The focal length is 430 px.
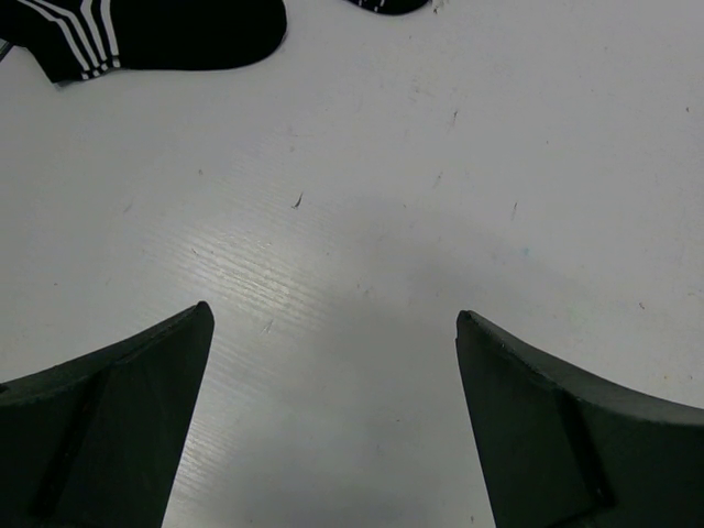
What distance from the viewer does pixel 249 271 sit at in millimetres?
287

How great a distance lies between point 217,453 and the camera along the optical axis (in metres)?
0.26

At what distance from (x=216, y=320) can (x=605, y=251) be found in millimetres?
298

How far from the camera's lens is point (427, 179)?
32.3 centimetres

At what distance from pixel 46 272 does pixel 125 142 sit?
9.8 cm

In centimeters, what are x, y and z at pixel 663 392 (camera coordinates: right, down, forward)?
(23.6, 9.4, 32.0)

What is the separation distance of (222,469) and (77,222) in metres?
0.18

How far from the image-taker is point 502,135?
0.34 m

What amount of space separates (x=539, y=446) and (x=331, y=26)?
341 mm

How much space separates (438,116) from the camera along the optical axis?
0.34 m

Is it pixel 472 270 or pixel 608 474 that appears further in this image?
pixel 472 270

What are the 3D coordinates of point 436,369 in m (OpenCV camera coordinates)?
(0.059, 0.070, 0.295)

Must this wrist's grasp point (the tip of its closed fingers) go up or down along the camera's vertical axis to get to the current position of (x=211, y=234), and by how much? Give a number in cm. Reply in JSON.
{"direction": "up", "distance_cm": 3.9}

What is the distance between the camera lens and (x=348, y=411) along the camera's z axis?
0.28 meters

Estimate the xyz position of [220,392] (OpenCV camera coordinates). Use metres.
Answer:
(-0.081, 0.079, 0.269)

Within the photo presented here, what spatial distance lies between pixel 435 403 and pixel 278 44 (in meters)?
0.28

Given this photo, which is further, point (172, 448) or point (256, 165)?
point (256, 165)

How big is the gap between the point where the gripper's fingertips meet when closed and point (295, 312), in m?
0.14

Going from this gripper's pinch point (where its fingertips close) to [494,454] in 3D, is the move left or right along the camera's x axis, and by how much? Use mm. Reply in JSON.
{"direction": "right", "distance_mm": 43}

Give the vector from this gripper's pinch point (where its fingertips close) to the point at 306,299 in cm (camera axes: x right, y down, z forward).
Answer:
(-2.4, 0.4, 14.1)

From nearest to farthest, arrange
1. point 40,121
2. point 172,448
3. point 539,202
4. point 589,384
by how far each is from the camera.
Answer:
point 589,384, point 172,448, point 40,121, point 539,202

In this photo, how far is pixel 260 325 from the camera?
282mm

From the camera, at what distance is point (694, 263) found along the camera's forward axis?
0.35m

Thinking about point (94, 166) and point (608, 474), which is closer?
point (608, 474)

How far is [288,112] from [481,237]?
6.66 inches

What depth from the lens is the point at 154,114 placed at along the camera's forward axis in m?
0.30

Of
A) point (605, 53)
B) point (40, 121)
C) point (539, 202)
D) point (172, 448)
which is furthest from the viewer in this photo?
point (605, 53)
